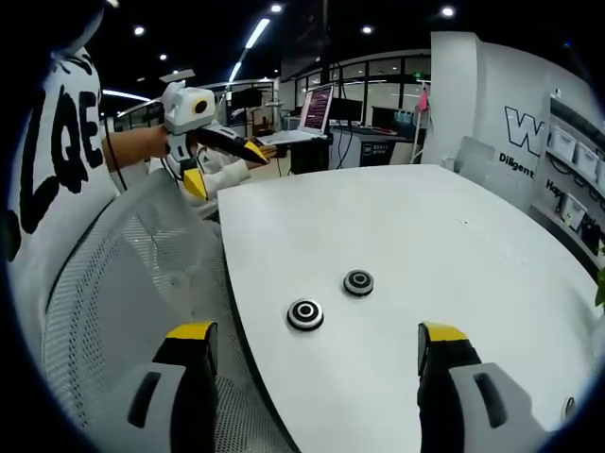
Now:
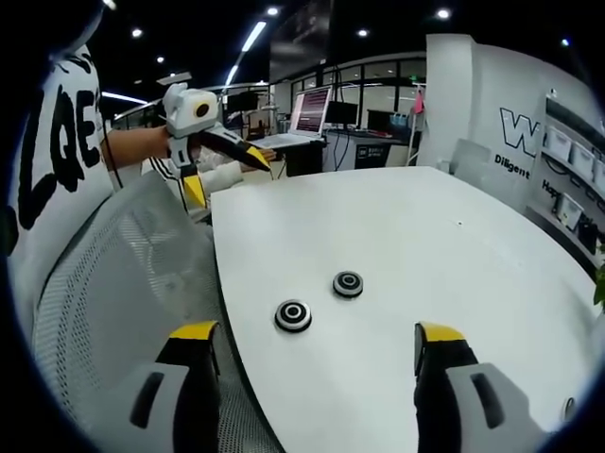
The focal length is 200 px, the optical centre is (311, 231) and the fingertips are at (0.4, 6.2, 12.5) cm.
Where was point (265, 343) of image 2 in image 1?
[277, 341]
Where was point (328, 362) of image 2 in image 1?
[340, 361]
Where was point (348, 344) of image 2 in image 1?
[359, 343]
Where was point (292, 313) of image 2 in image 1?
[304, 312]
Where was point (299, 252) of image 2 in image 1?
[308, 250]
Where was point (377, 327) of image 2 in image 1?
[386, 326]
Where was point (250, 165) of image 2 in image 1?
[252, 161]
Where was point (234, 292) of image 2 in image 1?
[244, 290]
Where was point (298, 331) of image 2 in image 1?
[310, 330]
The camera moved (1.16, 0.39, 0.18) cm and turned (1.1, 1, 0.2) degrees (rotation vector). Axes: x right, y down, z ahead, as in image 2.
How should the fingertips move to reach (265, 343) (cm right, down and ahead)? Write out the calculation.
Match in image 1: (277, 341)
Lens distortion: too large to triangulate
Depth ≈ 20.6 cm
Right of the camera ≈ -5.4 cm
Down from the camera ≈ 13.2 cm
From the fingertips = (right, down, depth) - fingertips = (-5.4, 13.2, 20.6) - (0.4, 6.2, 12.5) = (-5.8, 7.0, 8.1) cm
Between the fingers? no
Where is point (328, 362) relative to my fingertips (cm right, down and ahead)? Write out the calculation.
Match in image 1: (340, 361)
Lens distortion: too large to triangulate
Depth ≈ 18.7 cm
Right of the camera ≈ 1.9 cm
Down from the camera ≈ 14.6 cm
From the fingertips = (right, down, depth) - fingertips = (1.9, 14.6, 18.7) - (0.4, 6.2, 12.5) = (1.5, 8.4, 6.2) cm
Between the fingers? no
